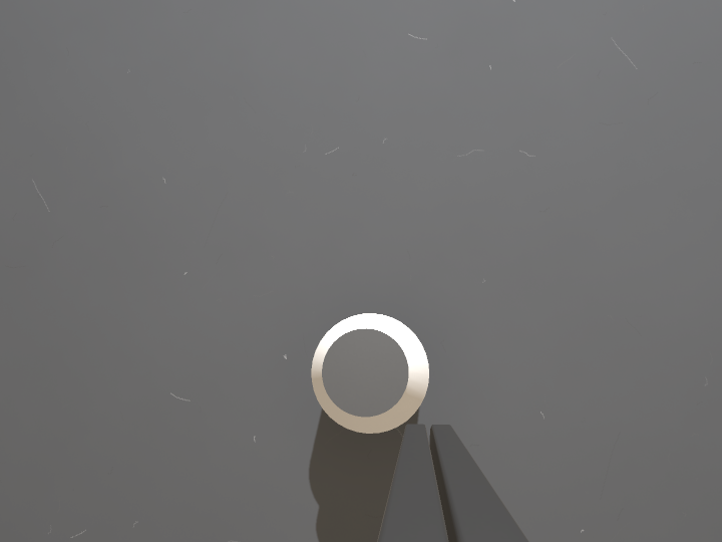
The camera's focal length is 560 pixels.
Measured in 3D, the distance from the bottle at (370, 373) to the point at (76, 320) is 19.2 cm.
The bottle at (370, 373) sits 19.1 cm from the camera.
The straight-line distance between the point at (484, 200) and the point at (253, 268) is 13.0 cm.
